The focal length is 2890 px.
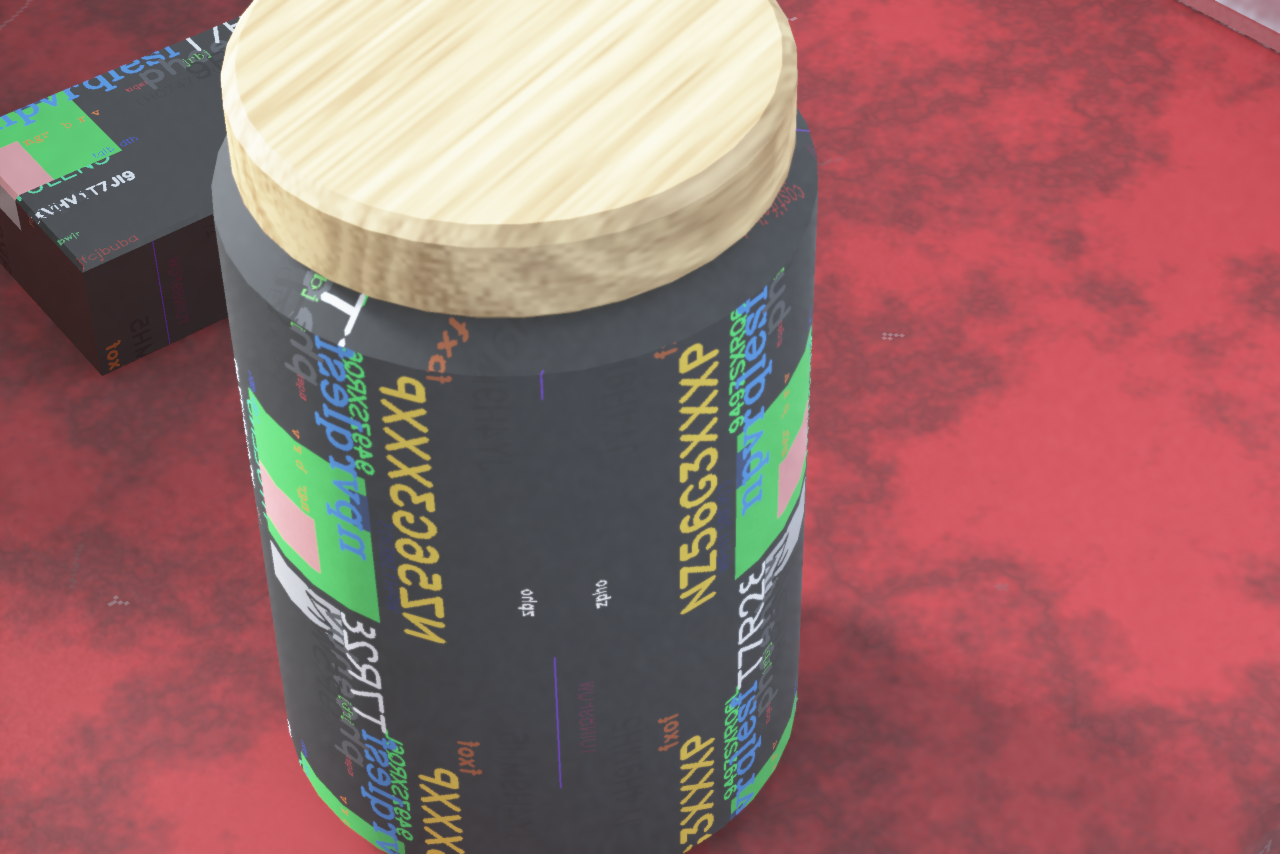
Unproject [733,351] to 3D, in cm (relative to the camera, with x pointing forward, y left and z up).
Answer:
(36.9, -1.2, 1.0)

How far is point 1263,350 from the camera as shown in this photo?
0.520 meters

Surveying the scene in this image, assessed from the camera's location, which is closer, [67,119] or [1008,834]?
[1008,834]

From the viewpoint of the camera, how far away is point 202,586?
1.579 feet

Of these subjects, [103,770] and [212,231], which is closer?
[103,770]

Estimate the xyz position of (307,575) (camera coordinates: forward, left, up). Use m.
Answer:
(0.401, 0.046, -0.021)

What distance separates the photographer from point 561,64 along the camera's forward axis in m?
0.369

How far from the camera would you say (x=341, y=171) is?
35.4 centimetres

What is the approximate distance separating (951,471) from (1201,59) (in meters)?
0.131

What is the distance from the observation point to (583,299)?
0.353m

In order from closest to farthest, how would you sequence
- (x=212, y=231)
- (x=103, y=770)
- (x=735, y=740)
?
(x=735, y=740) → (x=103, y=770) → (x=212, y=231)

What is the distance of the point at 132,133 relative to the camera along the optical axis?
1.729 ft

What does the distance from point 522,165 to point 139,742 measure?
14.7 cm

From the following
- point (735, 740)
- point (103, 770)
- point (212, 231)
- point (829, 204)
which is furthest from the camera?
point (829, 204)

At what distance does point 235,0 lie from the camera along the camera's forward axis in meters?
0.601

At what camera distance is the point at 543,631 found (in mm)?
389

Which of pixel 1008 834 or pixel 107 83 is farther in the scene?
pixel 107 83

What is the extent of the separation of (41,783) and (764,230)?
6.24 inches

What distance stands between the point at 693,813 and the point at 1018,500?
9.8 centimetres

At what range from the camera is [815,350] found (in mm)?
522

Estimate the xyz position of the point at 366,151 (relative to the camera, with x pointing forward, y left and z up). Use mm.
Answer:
(356, 34, 34)

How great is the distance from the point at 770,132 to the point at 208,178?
183 mm
